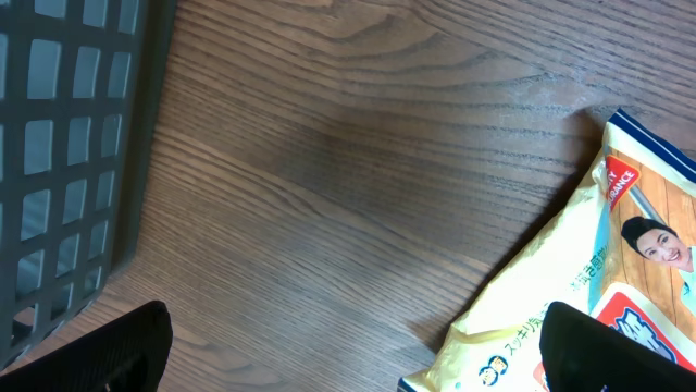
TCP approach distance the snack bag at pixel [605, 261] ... 0.081 metres
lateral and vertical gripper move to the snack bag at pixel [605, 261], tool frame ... 0.136 metres to the right, 0.040 metres down
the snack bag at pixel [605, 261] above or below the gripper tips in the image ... above
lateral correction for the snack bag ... 0.136 metres to the right
